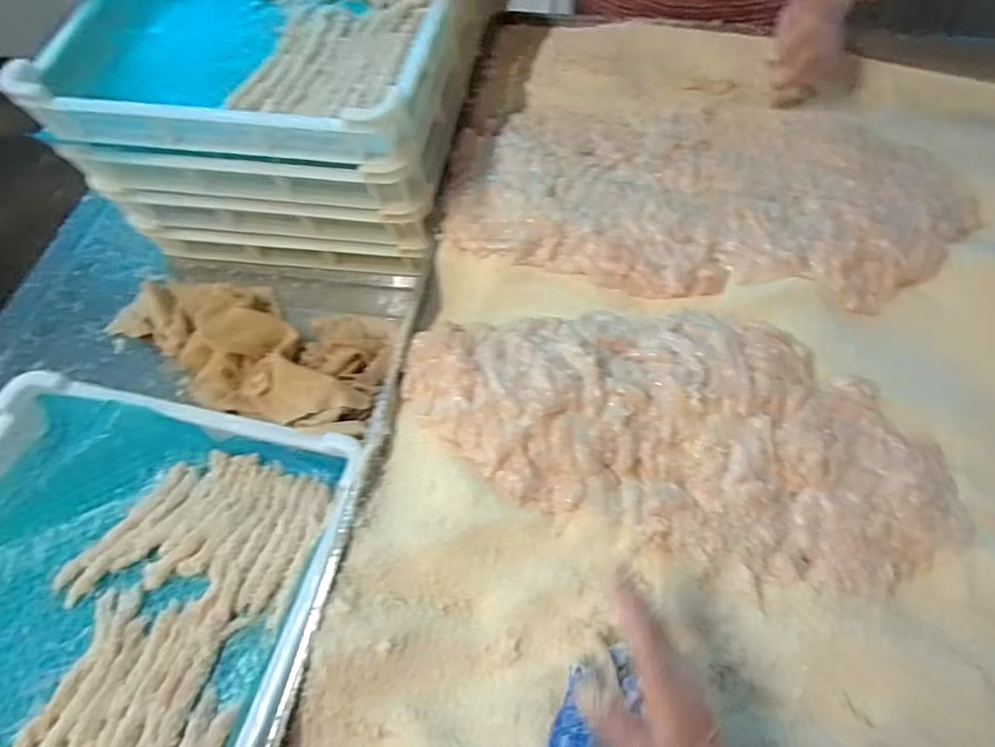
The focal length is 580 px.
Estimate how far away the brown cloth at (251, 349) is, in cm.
64.8
